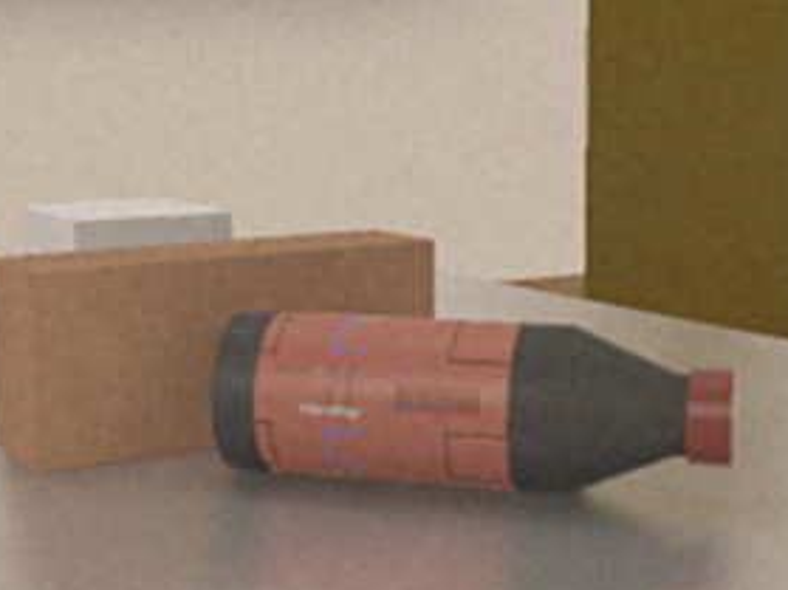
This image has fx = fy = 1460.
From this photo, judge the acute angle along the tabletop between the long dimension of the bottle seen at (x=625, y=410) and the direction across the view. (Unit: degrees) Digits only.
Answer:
14
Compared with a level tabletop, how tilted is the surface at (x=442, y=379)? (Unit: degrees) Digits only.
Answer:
62
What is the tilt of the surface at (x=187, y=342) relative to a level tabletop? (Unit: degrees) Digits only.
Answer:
90
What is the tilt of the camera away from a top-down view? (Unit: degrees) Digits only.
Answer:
81
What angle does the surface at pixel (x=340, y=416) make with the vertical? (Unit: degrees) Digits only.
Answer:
1
